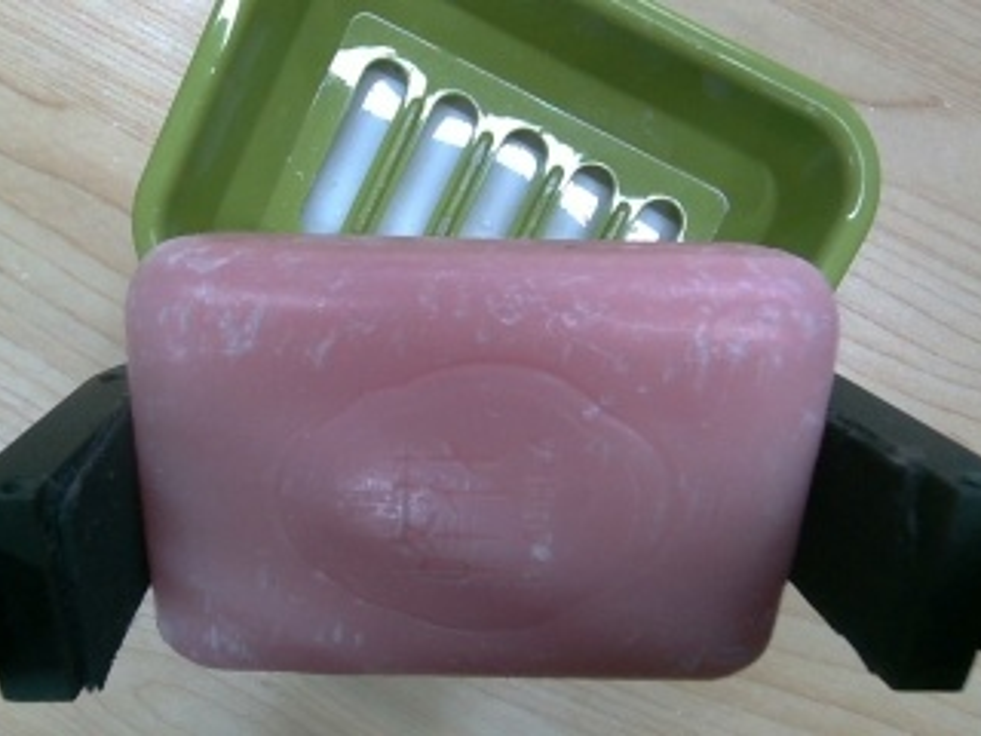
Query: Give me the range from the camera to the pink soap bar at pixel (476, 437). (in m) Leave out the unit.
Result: 0.07
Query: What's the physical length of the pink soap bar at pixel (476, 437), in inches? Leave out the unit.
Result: 3
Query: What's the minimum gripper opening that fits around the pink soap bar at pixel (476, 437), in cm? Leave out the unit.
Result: 5
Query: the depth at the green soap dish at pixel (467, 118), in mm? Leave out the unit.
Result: 146
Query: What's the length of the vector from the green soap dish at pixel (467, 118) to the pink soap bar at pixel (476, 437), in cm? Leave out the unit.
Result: 10
